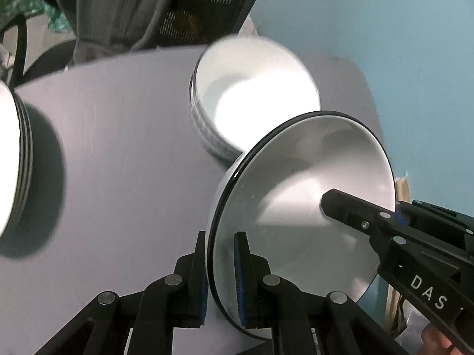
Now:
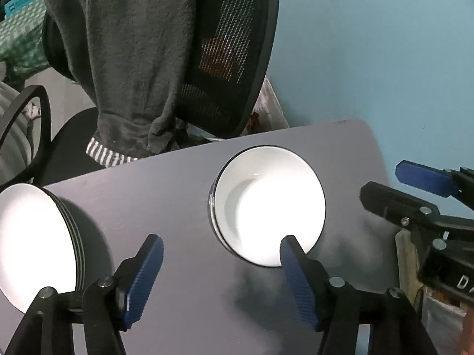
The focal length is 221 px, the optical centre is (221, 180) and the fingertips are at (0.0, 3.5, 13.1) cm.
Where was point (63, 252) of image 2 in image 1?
[11, 157]
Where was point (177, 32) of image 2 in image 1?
out of view
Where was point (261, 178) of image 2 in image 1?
[249, 77]
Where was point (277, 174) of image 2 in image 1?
[267, 73]
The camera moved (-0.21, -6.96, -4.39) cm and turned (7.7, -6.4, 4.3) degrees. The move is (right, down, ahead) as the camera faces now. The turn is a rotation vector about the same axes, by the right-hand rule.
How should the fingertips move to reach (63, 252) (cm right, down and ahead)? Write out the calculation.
In image 1: (11, 157)
Lens distortion: too large to triangulate
Depth by eye ~ 19.5 cm
Right of the camera ~ -18.0 cm
Down from the camera ~ 8.2 cm
From the fingertips = (right, down, depth) - fingertips = (-18.0, 8.2, 19.5) - (0.0, 3.5, 13.1) = (-18.0, 4.7, 6.4) cm
Between the fingers? no
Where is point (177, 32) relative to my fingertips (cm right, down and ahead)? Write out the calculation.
In image 1: out of view, so can't triangulate
Depth by eye ~ 24.1 cm
Right of the camera ~ -5.8 cm
Down from the camera ~ -19.6 cm
From the fingertips = (right, down, depth) - fingertips = (-5.8, -19.6, 24.1) - (0.0, 3.5, 13.1) = (-5.8, -23.1, 11.0) cm
Between the fingers? no
